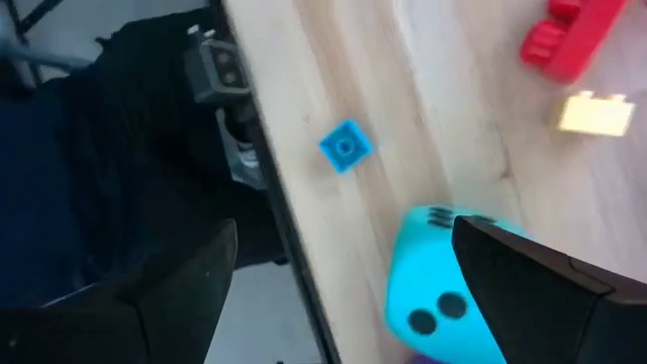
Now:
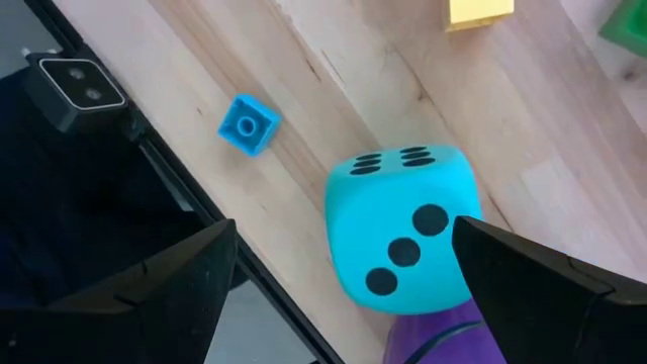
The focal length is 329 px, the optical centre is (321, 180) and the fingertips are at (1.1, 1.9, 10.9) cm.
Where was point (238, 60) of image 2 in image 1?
[356, 89]
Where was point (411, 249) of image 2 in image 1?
[458, 305]
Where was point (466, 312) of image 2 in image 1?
out of view
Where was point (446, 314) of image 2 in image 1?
out of view
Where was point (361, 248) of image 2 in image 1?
[416, 288]
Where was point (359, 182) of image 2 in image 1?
[431, 232]
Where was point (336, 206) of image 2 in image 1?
[405, 246]
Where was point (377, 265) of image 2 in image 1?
[423, 307]
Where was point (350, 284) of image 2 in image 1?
[394, 316]
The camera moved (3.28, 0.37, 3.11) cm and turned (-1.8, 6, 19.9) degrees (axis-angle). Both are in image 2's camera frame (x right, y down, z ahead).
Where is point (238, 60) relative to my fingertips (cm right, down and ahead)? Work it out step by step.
In image 1: (356, 89)
Lens distortion: small
Corrected for the turn = (356, 89) rotated by (1.8, -6, -19.9) degrees = (287, 77)
Parallax in x = 287 − 238 = 49 px
Pixels from centre = 287 − 321 = -34 px
Depth = (focal length × move right − pixels from centre × move ahead) / parallax = (329 × 3.28 − (-34) × 3.11) / 49 = (1079.12 − (-105.74)) / 49 = 1184.86 / 49 = 24.2 cm
Right of the camera ≈ -6.2 cm
Down from the camera ≈ -9.0 cm
From the fingertips = (right, down, depth) − fingertips = (-6.2, -9.0, 24.2) − (1.1, 1.9, 10.9) = (-7.3, -10.9, 13.3) cm
Is that point where the fingertips would close? no
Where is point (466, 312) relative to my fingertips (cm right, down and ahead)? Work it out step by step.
In image 1: out of view, so can't triangulate
Estimated depth ≈ 17.6 cm
Right of the camera = (x − centre x) × depth / focal length = (466 − 321) × 17.6 / 329 = 7.8 cm
Down from the camera = (y − centre y) × depth / focal length = (312 − 180) × 17.6 / 329 = 7.1 cm
From the fingertips = (right, down, depth) − fingertips = (7.8, 7.1, 17.6) − (1.1, 1.9, 10.9) = (6.7, 5.2, 6.7) cm
Is that point where the fingertips would close? no
